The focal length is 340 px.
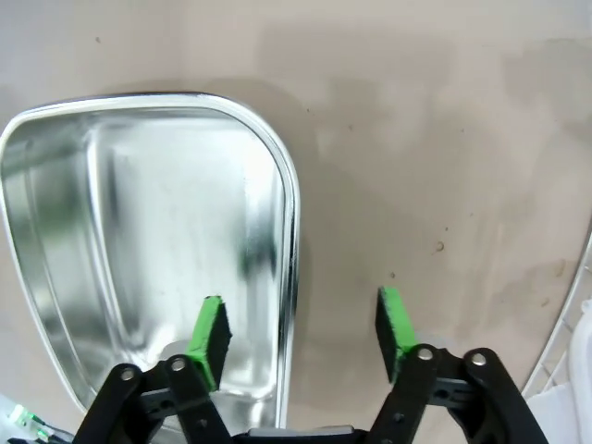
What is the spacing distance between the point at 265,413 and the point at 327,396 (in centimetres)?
4.2

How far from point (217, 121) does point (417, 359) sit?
0.389ft

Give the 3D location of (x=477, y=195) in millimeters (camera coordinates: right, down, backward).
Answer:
(82, -15, -136)

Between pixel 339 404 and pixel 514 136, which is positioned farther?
pixel 339 404

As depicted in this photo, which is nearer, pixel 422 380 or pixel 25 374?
pixel 422 380

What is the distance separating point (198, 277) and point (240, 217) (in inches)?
1.61

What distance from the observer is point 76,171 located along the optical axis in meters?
0.148

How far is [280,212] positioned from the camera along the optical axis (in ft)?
0.485

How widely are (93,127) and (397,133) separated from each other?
14.1 centimetres

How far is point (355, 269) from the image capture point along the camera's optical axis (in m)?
0.157

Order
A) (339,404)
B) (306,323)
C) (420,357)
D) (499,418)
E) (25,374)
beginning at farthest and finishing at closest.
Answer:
(25,374), (339,404), (306,323), (420,357), (499,418)

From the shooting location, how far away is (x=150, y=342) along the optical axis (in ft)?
0.618

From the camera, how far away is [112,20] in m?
0.121

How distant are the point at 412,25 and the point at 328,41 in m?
0.035

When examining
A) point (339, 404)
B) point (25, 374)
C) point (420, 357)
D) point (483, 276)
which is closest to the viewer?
point (420, 357)

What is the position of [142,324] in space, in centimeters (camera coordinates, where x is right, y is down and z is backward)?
(-9.2, 5.7, -18.3)

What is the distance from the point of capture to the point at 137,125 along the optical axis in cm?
13.8

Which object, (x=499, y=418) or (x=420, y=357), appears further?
(x=420, y=357)

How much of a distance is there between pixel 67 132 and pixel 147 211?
6.0cm

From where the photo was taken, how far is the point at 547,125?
119 millimetres

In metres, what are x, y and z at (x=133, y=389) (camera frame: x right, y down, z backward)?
(-0.047, 0.046, -0.081)

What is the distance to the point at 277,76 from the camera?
0.127 meters

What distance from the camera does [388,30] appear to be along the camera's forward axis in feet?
0.376
